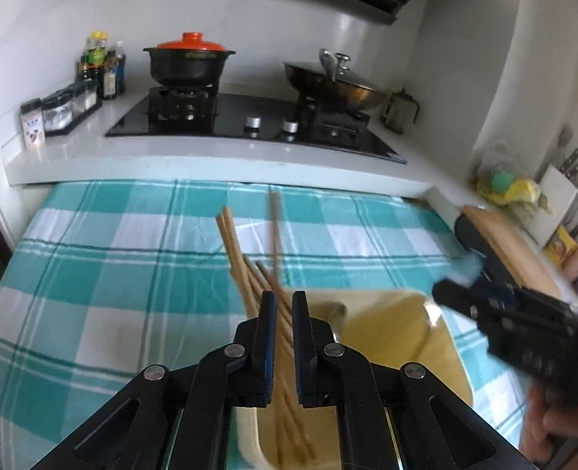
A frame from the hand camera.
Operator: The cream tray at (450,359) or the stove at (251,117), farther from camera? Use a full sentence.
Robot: Out of the cream tray at (450,359) and the stove at (251,117), the one further from the camera is the stove.
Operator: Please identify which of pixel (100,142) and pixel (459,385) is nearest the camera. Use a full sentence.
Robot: Pixel (100,142) and pixel (459,385) differ in depth, and the closer of them is pixel (459,385).
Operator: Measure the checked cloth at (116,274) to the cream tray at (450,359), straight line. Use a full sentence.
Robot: The 3D distance between the checked cloth at (116,274) and the cream tray at (450,359) comes to 14.6 inches.
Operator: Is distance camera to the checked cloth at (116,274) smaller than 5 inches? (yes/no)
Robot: no
